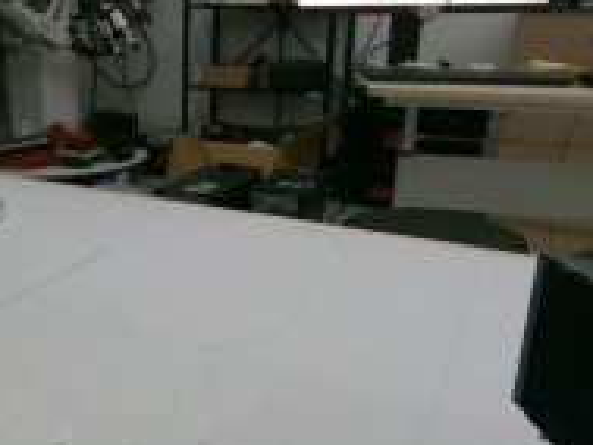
From the look of it, pixel (252, 421) is 0.24 metres from the camera.
The camera sees pixel (469, 130) at a depth of 2.74 metres.
The Euclidean distance from pixel (356, 205) to pixel (7, 151) measures 1.51 metres.
